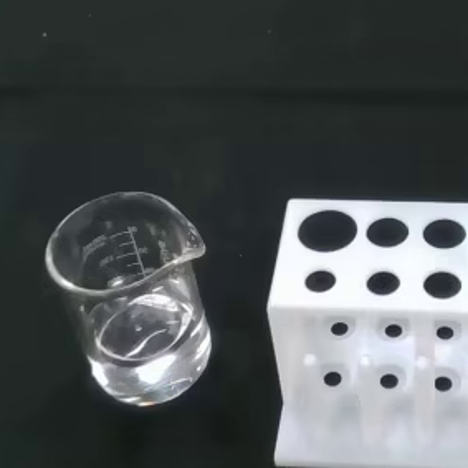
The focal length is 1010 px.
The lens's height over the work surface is 46.9 cm.
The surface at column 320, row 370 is 5.2 cm above the work surface.
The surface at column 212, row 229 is 0.0 cm above the work surface.
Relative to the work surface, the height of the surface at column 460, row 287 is 8.8 cm.
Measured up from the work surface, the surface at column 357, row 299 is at 9.0 cm.
